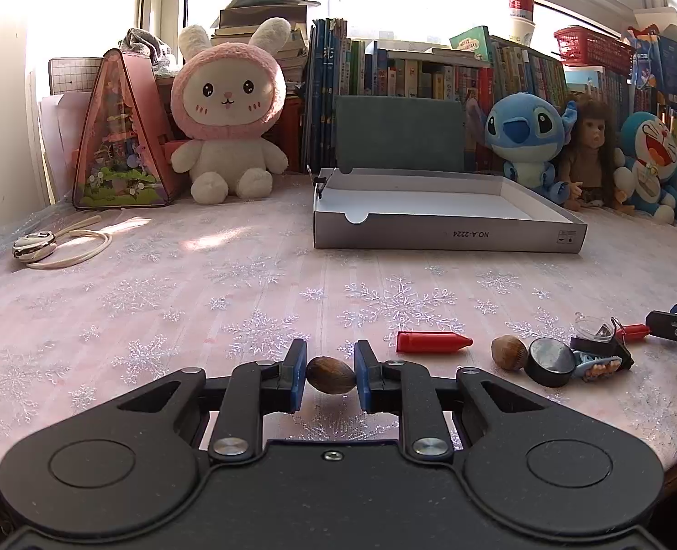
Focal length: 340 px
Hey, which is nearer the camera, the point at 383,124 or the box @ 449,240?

box @ 449,240

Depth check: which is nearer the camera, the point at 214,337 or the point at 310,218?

point at 214,337

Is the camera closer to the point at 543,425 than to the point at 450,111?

Yes.

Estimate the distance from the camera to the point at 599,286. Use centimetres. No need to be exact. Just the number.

26

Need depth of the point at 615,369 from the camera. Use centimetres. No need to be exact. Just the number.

15

